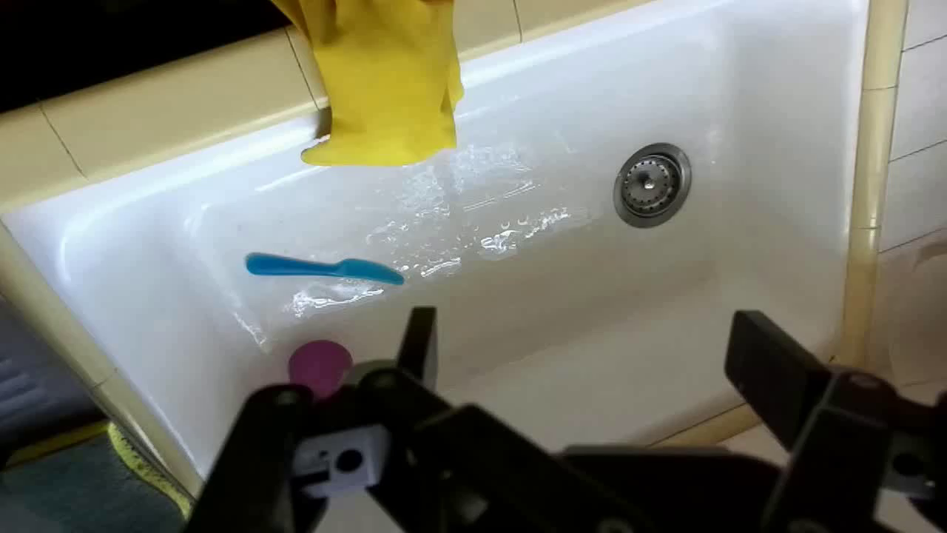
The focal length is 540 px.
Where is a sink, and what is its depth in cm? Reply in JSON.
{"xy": [562, 333], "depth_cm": 74.8}
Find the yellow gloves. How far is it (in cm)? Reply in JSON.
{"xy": [388, 89], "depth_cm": 36.2}
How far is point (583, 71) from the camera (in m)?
0.593
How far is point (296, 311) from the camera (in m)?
0.632
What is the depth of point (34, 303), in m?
0.400
